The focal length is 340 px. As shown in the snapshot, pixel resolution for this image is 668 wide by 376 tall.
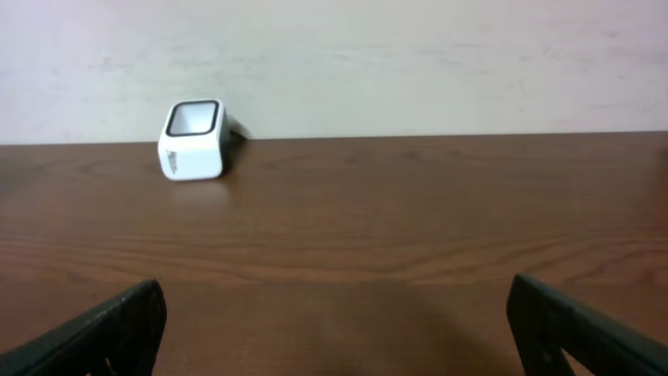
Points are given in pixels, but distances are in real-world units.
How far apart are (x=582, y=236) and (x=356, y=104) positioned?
1.173 feet

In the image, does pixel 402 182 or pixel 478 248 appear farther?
pixel 402 182

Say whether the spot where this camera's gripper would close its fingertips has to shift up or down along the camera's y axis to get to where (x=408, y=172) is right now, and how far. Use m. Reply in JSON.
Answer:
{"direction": "up", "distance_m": 0.054}

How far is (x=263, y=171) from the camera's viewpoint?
1.638 ft

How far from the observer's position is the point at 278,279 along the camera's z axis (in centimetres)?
31.8

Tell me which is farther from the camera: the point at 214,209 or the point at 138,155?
the point at 138,155

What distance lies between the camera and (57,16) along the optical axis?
520 mm

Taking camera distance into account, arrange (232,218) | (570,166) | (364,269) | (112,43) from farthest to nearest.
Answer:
(112,43), (570,166), (232,218), (364,269)

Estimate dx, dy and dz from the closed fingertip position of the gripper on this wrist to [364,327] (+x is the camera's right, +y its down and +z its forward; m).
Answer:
(0.027, 0.077, 0.174)

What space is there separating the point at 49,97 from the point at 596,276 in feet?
2.686

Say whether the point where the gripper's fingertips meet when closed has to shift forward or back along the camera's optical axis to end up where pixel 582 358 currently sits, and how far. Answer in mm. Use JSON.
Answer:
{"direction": "back", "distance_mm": 26}

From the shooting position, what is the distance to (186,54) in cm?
53.6

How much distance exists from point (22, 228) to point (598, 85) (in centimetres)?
83.2

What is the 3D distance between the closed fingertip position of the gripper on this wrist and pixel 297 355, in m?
0.183

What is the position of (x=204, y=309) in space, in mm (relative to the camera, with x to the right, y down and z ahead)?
(-110, 107, 293)

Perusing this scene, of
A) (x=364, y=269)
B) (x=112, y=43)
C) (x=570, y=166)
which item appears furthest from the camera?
(x=112, y=43)

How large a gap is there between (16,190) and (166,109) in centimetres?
24.2

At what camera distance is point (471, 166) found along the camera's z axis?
1.573ft

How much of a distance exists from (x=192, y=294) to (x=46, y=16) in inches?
20.67

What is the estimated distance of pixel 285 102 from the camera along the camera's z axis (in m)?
0.565

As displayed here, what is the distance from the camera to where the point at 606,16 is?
481mm

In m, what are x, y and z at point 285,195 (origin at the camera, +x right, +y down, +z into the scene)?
(-0.059, 0.012, 0.440)

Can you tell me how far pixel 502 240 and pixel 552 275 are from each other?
55mm

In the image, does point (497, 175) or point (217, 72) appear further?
point (217, 72)

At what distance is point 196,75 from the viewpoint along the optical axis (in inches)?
21.73

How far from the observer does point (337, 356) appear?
24.9 centimetres

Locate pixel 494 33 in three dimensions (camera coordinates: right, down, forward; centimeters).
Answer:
(24.1, -22.6, 49.7)
